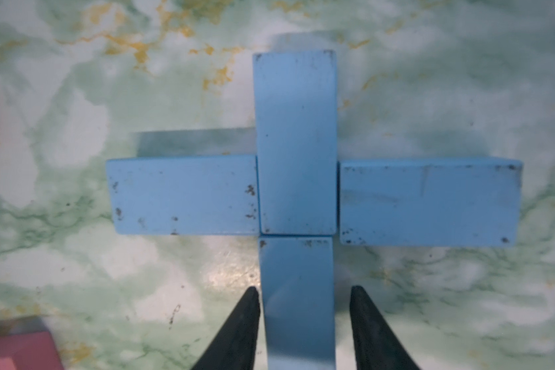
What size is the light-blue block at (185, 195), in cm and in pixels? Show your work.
Real size ≈ 5.8 cm
Edge pixels: (110, 198), (256, 194)
Size in pixels = √((256 - 110)² + (198 - 194)²) = 146 px
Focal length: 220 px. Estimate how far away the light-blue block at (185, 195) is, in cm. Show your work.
Distance = focal length × real size / size in pixels = 220 × 5.8 / 146 = 8.7 cm
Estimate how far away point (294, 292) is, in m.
0.086
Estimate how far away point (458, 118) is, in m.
0.088
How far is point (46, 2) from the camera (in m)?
0.096
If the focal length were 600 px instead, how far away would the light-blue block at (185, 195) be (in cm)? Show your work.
Distance = focal length × real size / size in pixels = 600 × 5.8 / 146 = 23.8 cm
